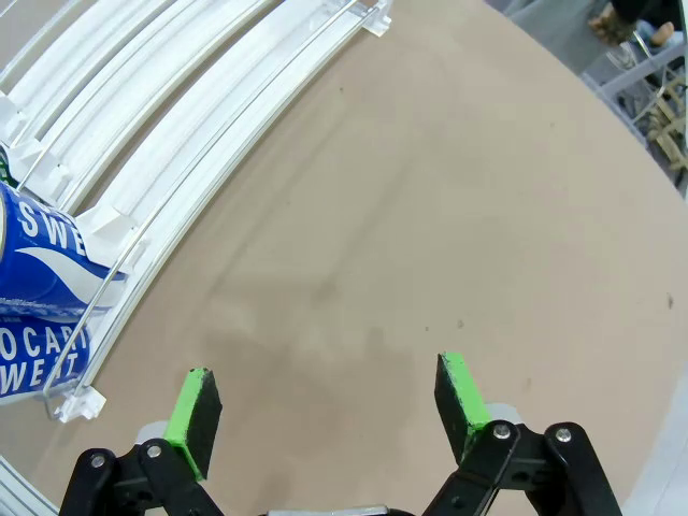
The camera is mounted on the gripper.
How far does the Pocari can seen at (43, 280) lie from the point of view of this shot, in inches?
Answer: Close to 5 inches.
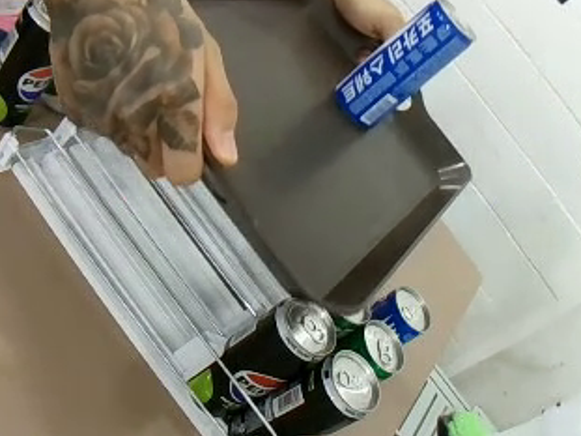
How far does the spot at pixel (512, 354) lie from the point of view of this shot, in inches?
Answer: Close to 86 inches.
